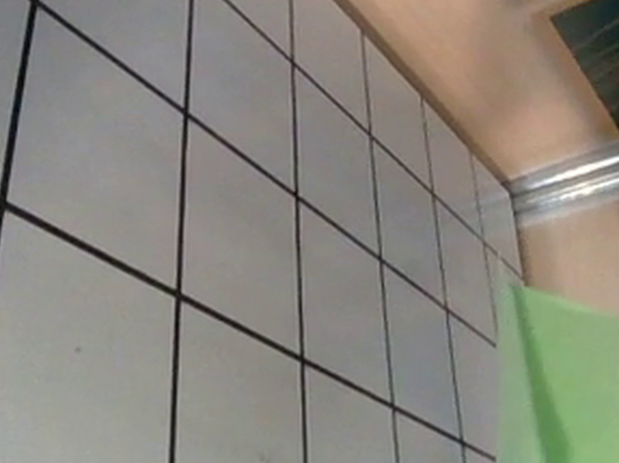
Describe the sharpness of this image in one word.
Blurry
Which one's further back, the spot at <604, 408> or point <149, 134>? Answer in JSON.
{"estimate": "point <149, 134>"}
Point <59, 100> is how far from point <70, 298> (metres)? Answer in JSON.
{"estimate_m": 0.086}
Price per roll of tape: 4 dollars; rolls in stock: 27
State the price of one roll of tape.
4 dollars
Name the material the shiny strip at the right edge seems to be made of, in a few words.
Shiny metal
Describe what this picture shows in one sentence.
A tilted view shows a pale surface with a grid of dark lines, a light green sheet-like item at the lower right, and a tan surface with a shiny silver strip beyond it.
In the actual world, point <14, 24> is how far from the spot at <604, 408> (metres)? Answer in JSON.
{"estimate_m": 0.256}
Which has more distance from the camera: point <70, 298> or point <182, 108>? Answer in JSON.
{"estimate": "point <182, 108>"}
